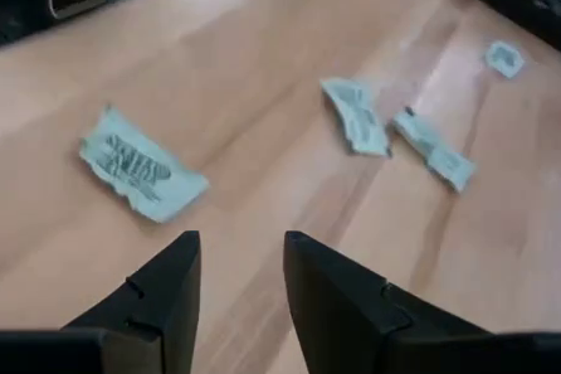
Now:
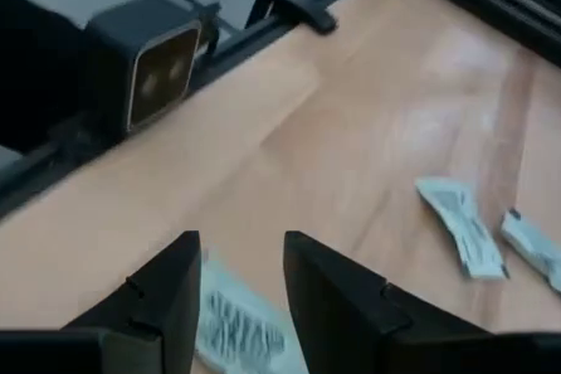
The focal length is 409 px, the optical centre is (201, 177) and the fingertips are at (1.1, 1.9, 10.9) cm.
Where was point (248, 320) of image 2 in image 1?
[141, 158]
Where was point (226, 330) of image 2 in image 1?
[120, 161]
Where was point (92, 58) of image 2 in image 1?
out of view
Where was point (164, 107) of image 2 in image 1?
[88, 0]
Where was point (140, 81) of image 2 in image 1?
out of view
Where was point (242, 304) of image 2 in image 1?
[137, 146]
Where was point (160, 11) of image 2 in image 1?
out of view
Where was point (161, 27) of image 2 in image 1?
out of view
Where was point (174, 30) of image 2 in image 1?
out of view
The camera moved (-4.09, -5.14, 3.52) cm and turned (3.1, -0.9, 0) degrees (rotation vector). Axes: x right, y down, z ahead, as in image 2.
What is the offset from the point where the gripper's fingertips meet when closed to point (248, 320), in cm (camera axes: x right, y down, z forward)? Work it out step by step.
Same point in image 1: (141, 158)
Lens distortion: small
With the camera's turn undone = (141, 158) rotated by (-3.1, 0.9, 0) degrees = (148, 180)
Parallax in y = 180 − 320 = -140 px
Pixels from centre = 180 − 177 = 3 px
Depth = (focal length × move down − pixels from centre × move ahead) ÷ parallax = (409 × (-5.14) − 3 × 3.52) ÷ (-140) = (-2102.26 − 10.56) ÷ (-140) = -2112.82 ÷ (-140) = 15.1 cm
Right of the camera = (x − centre x) × depth ÷ focal length = (248 − 201) × 15.1 ÷ 409 = 1.7 cm
Down from the camera = (y − centre y) × depth ÷ focal length = (320 − 177) × 15.1 ÷ 409 = 5.3 cm
From the fingertips = (right, down, depth) − fingertips = (1.7, 5.3, 15.1) − (1.1, 1.9, 10.9) = (0.6, 3.4, 4.2) cm
Between the fingers? no
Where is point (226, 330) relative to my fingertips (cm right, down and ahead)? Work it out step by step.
Same point in image 1: (120, 161)
Lens distortion: small
With the camera's turn undone = (120, 161) rotated by (-3.1, 0.9, 0) degrees = (127, 183)
Parallax in y = 183 − 330 = -147 px
Pixels from centre = 183 − 177 = 6 px
Depth = (focal length × move down − pixels from centre × move ahead) ÷ parallax = (409 × (-5.14) − 6 × 3.52) ÷ (-147) = (-2102.26 − 21.12) ÷ (-147) = -2123.38 ÷ (-147) = 14.4 cm
Right of the camera = (x − centre x) × depth ÷ focal length = (226 − 201) × 14.4 ÷ 409 = 0.9 cm
Down from the camera = (y − centre y) × depth ÷ focal length = (330 − 177) × 14.4 ÷ 409 = 5.4 cm
From the fingertips = (right, down, depth) − fingertips = (0.9, 5.4, 14.4) − (1.1, 1.9, 10.9) = (-0.2, 3.5, 3.5) cm
Between the fingers? no
